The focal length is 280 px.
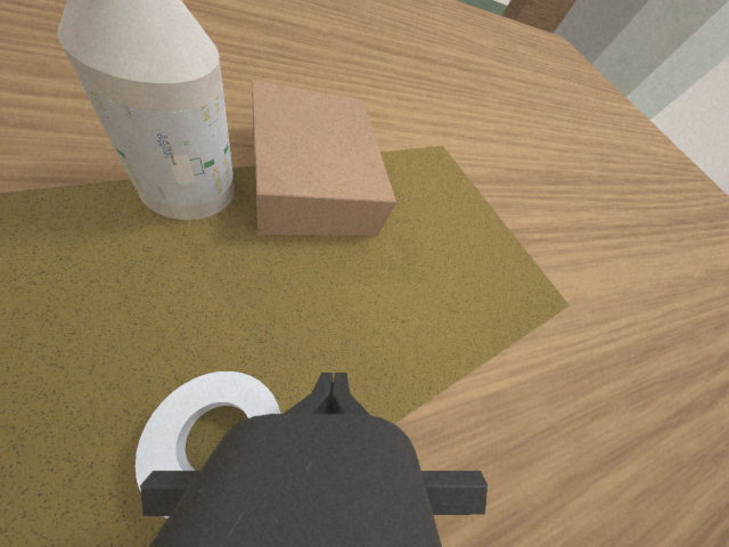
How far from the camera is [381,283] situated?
229mm

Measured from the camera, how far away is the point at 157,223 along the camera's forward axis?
0.198 meters

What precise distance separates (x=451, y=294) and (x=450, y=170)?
0.169 metres

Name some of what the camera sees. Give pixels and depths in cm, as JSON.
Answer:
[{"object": "bottle", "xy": [155, 99], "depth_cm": 13.4}, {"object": "box", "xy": [317, 164], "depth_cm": 21.0}]

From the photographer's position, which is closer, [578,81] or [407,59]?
[407,59]

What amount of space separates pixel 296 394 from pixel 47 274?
0.160m

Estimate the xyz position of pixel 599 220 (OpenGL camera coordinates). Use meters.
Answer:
(0.321, 0.072, -0.387)

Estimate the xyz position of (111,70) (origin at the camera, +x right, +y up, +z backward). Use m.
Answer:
(-0.109, 0.088, -0.122)

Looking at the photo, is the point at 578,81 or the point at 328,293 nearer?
the point at 328,293

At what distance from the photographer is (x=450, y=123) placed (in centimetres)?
39.4

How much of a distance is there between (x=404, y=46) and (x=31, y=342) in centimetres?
58.3

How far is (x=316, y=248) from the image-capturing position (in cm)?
22.7

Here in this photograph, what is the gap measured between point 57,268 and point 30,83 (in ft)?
0.584

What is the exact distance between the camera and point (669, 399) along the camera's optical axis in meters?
0.264

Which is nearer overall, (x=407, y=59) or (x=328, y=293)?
(x=328, y=293)

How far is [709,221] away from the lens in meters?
0.500

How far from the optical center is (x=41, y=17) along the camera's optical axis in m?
0.261

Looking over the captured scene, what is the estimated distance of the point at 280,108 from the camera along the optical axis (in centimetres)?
22.8
